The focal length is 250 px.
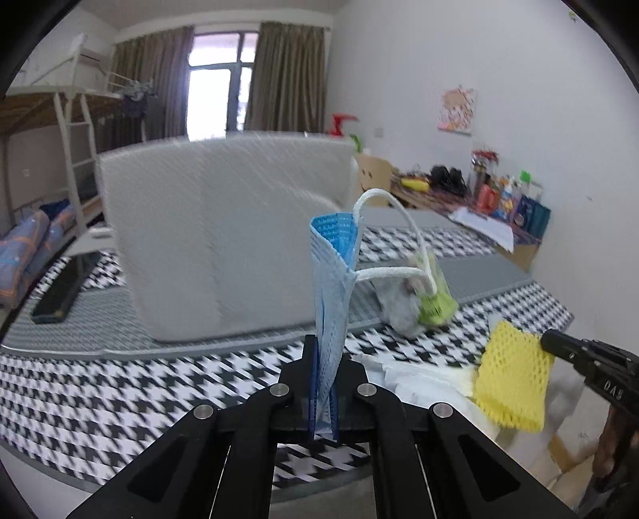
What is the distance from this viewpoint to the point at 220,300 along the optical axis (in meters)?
0.177

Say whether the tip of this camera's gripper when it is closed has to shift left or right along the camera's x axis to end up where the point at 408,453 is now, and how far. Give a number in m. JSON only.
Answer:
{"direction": "right", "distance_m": 0.023}

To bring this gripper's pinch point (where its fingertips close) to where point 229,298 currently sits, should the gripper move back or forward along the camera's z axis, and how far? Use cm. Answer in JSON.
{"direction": "forward", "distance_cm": 4.8}

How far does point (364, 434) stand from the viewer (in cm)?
6.4

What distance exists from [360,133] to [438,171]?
1.428 metres

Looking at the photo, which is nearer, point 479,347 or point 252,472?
point 252,472

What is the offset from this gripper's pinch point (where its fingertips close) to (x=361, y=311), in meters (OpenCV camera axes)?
(0.042, 0.000, 0.123)

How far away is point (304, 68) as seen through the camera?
2555mm

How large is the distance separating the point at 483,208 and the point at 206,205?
3.758 feet

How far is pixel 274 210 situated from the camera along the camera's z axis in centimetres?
15.5

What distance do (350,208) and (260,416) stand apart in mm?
156

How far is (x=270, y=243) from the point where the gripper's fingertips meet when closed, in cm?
7.7

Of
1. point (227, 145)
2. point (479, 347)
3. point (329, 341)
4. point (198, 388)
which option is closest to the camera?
point (329, 341)

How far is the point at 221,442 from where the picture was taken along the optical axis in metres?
0.060

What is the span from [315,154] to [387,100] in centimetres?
215.3

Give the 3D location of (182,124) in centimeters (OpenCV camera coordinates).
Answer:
(-195.0, -215.6, 254.0)

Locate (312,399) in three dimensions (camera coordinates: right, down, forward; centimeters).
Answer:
(-0.3, 4.1, 7.6)

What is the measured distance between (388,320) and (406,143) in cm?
178.2

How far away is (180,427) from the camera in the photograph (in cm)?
5.5

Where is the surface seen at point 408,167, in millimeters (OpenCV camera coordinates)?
(638, -815, 1598)

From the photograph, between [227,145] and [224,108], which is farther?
[224,108]

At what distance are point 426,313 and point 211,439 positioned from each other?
0.696 feet

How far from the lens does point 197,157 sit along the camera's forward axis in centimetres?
11.7

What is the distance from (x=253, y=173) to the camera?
0.136 meters

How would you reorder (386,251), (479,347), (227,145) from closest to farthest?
(227,145) < (479,347) < (386,251)

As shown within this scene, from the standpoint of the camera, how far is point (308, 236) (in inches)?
6.89

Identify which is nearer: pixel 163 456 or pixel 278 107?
pixel 163 456
